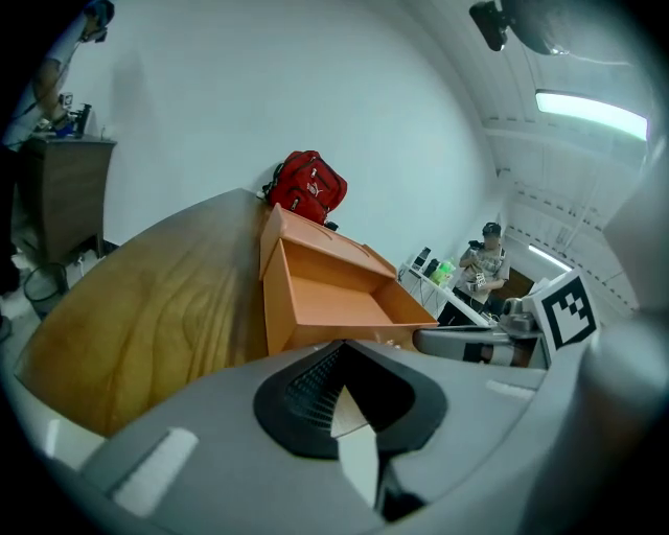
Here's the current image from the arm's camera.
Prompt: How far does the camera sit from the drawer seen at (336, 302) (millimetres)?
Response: I'd estimate 240 millimetres.

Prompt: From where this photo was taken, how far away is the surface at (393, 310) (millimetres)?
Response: I'd say 288 millimetres.

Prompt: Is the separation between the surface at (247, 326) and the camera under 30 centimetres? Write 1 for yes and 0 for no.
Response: 1

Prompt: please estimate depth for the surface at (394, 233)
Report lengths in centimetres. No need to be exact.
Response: Around 129 centimetres.

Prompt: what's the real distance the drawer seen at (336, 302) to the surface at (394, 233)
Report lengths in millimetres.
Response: Looks like 1204 millimetres.

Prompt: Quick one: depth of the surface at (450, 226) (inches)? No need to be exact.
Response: The camera is 61 inches from the surface at (450, 226).

